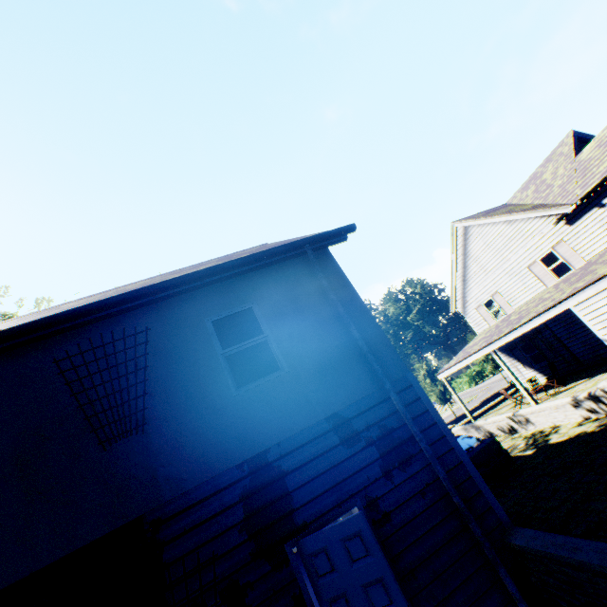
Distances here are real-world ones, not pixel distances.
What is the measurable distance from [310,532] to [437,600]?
191 centimetres

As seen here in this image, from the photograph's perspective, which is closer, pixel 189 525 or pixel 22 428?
pixel 189 525

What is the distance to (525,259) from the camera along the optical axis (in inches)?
696

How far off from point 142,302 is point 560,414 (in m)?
15.4

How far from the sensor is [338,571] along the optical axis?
398cm

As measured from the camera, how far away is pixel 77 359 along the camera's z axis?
202 inches

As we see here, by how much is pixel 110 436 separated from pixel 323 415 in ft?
10.9

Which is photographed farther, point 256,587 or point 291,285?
point 291,285

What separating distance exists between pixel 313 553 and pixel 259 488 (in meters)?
1.09

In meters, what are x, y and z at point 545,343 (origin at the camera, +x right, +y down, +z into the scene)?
(14.63, 2.43, 18.33)

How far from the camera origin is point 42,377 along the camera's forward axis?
4.93 metres

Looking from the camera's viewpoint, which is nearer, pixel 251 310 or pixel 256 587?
pixel 256 587

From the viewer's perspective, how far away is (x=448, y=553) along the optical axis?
442cm

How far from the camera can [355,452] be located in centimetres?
494

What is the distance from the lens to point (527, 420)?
44.5 ft

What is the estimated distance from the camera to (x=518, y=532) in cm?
442

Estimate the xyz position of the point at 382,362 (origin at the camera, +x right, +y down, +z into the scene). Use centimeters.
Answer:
(151, 113, 578)

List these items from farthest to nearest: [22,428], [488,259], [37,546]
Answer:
1. [488,259]
2. [22,428]
3. [37,546]

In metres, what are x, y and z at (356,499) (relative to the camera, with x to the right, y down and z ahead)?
(0.80, 2.97, 4.60)

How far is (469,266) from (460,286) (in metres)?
1.83

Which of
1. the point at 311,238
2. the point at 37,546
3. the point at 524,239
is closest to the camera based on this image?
the point at 37,546

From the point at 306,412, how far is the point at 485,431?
50.6 ft

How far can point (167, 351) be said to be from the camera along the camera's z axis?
5.39 meters
